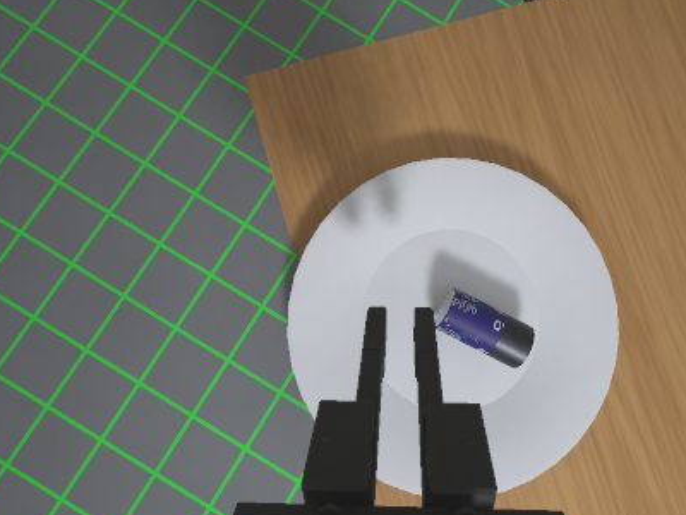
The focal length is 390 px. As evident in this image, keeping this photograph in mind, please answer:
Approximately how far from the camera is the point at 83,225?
0.259 meters

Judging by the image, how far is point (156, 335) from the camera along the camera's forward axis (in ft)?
0.825

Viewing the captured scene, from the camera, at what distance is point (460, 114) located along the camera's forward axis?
0.246 meters

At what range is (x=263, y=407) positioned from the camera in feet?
0.801

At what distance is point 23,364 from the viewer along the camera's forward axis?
256 millimetres

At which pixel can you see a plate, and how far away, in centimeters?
(484, 256), 23.5 centimeters

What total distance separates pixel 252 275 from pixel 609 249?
0.226 metres

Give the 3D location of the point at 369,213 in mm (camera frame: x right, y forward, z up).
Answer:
(18, 233, 27)

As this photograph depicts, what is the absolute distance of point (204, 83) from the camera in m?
0.260

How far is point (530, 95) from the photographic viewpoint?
0.797 ft

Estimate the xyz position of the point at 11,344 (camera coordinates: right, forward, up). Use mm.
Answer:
(-188, 258, -49)

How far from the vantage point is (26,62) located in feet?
0.882

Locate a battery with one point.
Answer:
(486,328)
